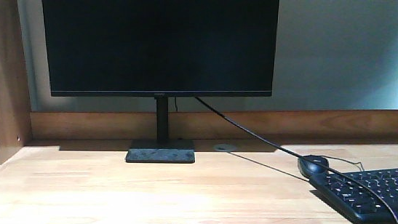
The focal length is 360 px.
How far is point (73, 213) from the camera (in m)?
0.63
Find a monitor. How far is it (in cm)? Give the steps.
Position in the image: (159, 44)
Opposite edges: (50, 81), (271, 81)
Apparent size = 271 - 50 = 221 px
True size ≈ 51.8 cm
Depth = focal length × true size / apparent size = 360 × 51.8 / 221 = 84.4 cm
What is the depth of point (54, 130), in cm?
107.1
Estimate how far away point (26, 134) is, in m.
1.02
